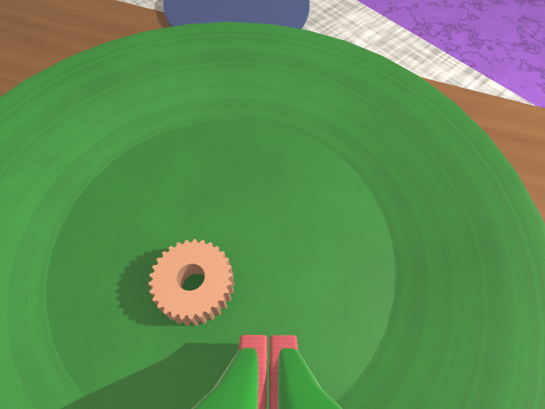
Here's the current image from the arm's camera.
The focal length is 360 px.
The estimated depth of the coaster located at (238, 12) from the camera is 22.4 cm.
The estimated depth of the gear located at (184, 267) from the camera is 13.1 cm.
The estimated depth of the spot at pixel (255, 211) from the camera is 15.4 cm.
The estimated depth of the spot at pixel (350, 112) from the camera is 17.4 cm.
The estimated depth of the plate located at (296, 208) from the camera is 15.5 cm.
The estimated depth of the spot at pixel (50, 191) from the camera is 15.3 cm.
